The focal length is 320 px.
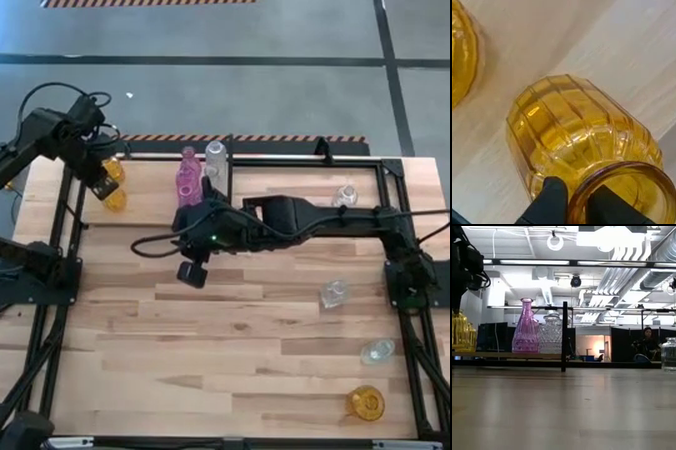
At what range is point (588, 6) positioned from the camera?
20.7 centimetres

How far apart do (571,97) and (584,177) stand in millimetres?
48

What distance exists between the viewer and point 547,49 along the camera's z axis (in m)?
0.206

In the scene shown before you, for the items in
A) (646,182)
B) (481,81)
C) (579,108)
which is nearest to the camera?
(646,182)

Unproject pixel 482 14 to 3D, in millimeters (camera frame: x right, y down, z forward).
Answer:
(-51, -60, 199)

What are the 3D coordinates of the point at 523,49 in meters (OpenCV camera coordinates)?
(-0.026, -0.040, 0.204)

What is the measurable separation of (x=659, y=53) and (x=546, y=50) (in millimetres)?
75

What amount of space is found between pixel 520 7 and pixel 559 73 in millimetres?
47

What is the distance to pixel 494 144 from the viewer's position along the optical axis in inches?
8.16

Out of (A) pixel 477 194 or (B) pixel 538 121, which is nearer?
(B) pixel 538 121

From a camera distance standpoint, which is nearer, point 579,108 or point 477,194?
point 579,108

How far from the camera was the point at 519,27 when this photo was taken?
20.3 centimetres

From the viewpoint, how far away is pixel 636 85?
8.47 inches

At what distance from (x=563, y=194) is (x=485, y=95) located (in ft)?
0.424

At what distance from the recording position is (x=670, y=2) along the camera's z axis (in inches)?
8.36

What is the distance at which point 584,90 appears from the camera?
0.496 ft

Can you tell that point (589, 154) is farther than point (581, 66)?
No

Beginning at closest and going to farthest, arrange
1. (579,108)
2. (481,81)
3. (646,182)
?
(646,182) < (579,108) < (481,81)

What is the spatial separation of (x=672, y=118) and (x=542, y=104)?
0.382ft

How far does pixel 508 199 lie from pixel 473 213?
0.085 feet

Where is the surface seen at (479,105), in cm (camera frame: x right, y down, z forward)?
(-5.5, -0.4, 20.4)

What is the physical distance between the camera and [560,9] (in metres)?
0.205

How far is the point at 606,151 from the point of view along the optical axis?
10.8 cm
